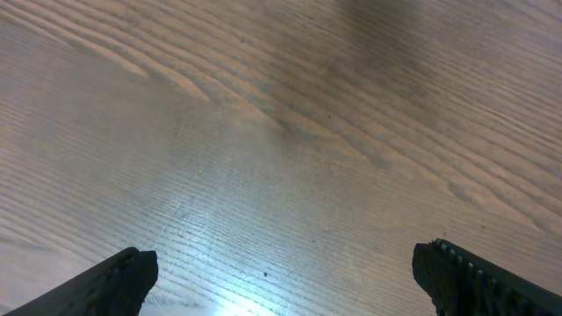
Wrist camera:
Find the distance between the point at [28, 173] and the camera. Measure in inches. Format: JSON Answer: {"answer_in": 10.2}
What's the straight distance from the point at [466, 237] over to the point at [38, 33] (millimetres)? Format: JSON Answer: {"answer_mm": 445}
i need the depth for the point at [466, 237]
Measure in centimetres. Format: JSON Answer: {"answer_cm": 27.4}
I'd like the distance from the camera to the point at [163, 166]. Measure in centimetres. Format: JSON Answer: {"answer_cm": 26.4}
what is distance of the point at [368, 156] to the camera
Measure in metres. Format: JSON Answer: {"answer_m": 0.270}
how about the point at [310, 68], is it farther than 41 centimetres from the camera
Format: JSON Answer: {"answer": false}
